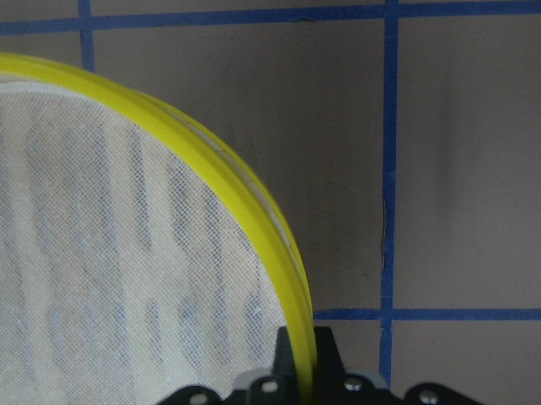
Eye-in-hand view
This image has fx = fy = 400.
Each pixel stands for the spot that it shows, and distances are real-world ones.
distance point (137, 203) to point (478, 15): 0.284 m.
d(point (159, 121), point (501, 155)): 0.284 m.
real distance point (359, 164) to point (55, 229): 0.223 m.
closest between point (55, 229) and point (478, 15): Point (55, 229).
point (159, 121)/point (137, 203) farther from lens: Point (137, 203).
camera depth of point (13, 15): 0.316 m.
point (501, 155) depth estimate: 0.306 m.
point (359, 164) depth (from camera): 0.314 m.
